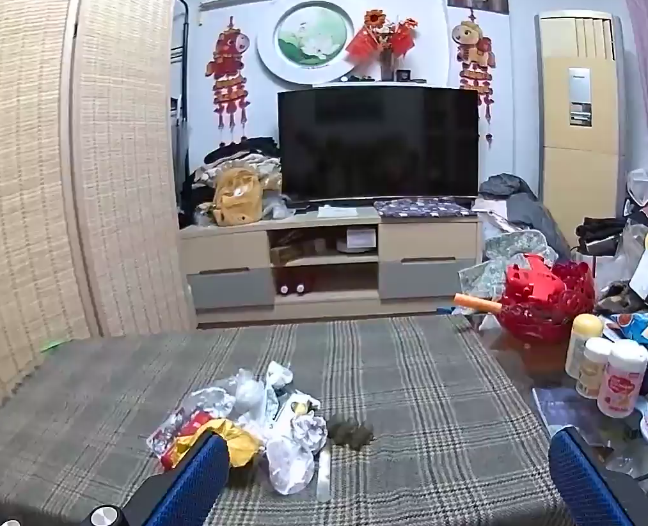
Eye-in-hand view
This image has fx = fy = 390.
depth of the red basket (feet): 2
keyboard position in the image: no keyboard in this image
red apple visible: no
larger camera distance pixel x=219, y=342 or pixel x=433, y=516: pixel x=219, y=342
range to pixel x=551, y=59 (feet): 5
